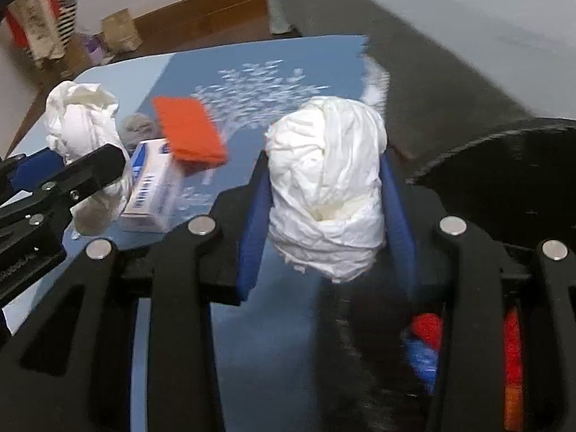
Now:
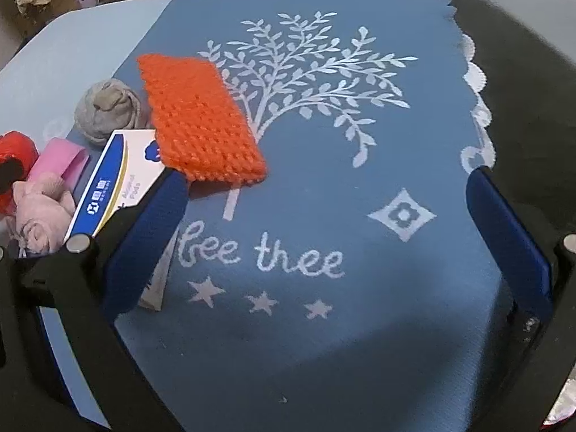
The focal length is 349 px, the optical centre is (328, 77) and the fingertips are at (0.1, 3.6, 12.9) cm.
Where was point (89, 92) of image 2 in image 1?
[123, 121]
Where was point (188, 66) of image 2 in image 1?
[185, 102]
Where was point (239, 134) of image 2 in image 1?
[212, 138]
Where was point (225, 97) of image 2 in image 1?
[206, 120]
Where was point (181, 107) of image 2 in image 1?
[180, 127]
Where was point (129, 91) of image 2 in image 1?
[149, 119]
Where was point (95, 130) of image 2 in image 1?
[128, 143]
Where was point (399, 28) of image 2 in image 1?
[323, 66]
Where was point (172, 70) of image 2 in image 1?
[174, 106]
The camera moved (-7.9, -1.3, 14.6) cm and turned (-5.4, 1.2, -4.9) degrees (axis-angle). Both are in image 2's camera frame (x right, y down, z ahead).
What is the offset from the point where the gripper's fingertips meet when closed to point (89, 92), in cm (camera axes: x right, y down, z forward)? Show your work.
Same point in image 1: (123, 121)
Lens distortion: too large to triangulate
Depth by eye ≈ 21.0 cm
Right of the camera ≈ -17.4 cm
Down from the camera ≈ 1.1 cm
From the fingertips = (right, down, depth) - fingertips = (-17.4, 1.1, 21.0) - (0.1, 3.6, 12.9) = (-17.5, -2.5, 8.1) cm
Would closing now pinch that exact spot? no
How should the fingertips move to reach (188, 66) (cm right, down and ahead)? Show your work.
Same point in image 1: (185, 102)
Lens distortion: too large to triangulate
Depth by eye ≈ 24.5 cm
Right of the camera ≈ -10.4 cm
Down from the camera ≈ -0.8 cm
From the fingertips = (right, down, depth) - fingertips = (-10.4, -0.8, 24.5) - (0.1, 3.6, 12.9) = (-10.5, -4.4, 11.6) cm
Would closing now pinch that exact spot? no
